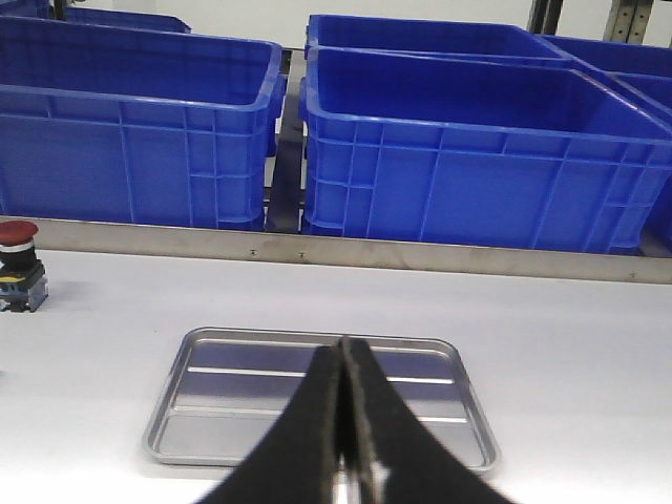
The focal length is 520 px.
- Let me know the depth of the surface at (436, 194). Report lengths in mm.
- Approximately 581 mm.
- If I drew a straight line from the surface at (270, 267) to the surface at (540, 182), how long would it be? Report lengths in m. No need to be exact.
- Approximately 0.31 m.
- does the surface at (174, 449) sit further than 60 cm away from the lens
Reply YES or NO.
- NO.
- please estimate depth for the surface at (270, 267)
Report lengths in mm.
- Approximately 593 mm.
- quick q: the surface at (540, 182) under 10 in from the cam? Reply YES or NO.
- NO.
